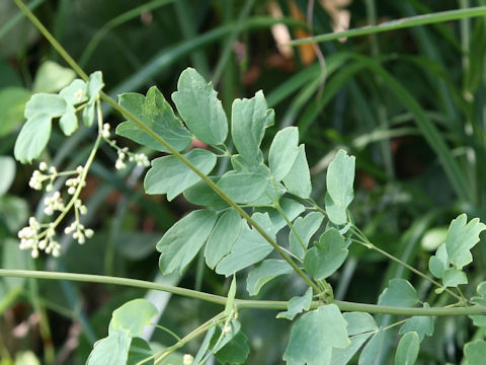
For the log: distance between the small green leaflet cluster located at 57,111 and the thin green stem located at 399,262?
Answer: About 128 mm.
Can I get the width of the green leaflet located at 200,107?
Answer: About 14 mm.
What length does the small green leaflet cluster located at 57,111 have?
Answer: About 37 mm.
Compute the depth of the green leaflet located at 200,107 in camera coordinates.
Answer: About 350 mm.
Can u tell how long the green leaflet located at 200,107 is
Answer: About 27 mm.
